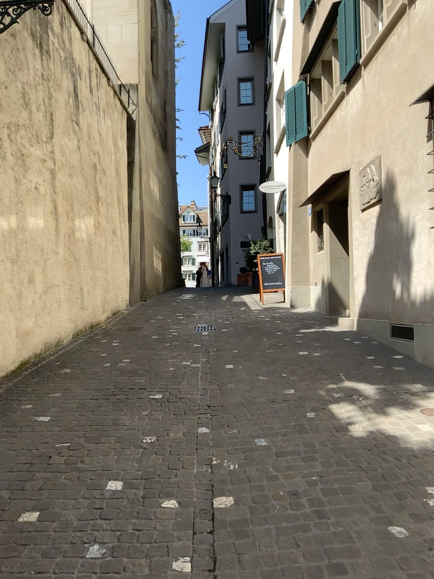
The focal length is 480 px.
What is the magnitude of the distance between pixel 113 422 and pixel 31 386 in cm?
139

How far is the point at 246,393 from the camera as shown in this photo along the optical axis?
4.53 metres

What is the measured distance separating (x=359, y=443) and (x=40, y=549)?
7.00 feet

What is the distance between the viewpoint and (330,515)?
2.52 m

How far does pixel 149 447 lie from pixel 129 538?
1.02 metres

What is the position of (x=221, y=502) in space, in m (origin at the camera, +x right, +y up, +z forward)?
(0.02, -1.20, 2.70)

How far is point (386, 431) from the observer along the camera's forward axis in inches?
140

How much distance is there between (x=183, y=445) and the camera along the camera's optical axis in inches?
135

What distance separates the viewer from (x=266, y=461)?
10.4ft

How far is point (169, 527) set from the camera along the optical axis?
98.0 inches

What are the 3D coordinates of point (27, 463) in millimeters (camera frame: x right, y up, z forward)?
(-1247, -1149, 3154)

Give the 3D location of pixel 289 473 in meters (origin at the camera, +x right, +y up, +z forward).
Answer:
(0.44, -1.15, 3.00)

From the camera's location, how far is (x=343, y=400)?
425cm

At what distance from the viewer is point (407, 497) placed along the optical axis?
2.67m

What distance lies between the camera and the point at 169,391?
463cm
